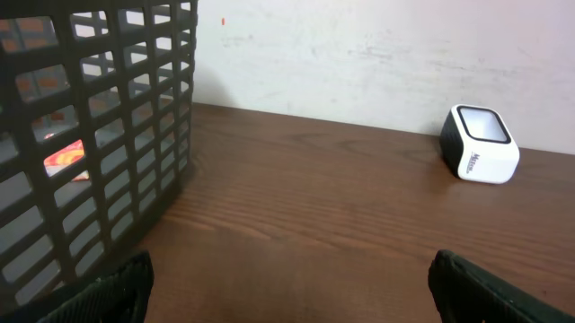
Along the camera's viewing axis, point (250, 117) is 578 millimeters out.
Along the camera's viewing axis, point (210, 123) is 537 millimeters out.
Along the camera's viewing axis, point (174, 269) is 272 millimeters out.
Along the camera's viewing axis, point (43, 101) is 145 millimeters out.
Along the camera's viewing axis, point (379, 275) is 290 millimeters out.
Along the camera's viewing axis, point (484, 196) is 426 millimeters out.
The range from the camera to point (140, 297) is 91 millimeters.
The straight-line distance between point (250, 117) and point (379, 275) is 390 millimeters.
